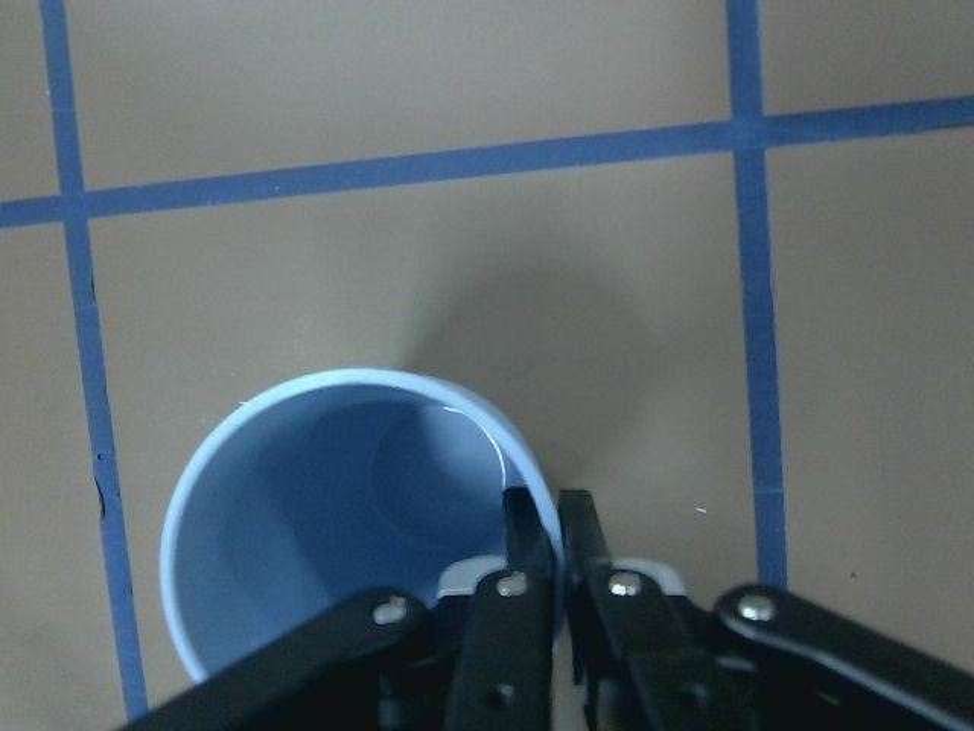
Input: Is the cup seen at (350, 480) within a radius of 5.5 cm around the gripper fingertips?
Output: No.
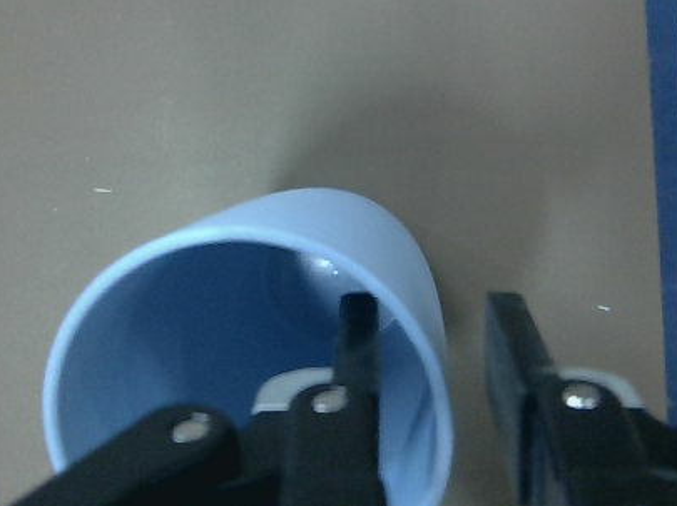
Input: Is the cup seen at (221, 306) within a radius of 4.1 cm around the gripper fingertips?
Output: No.
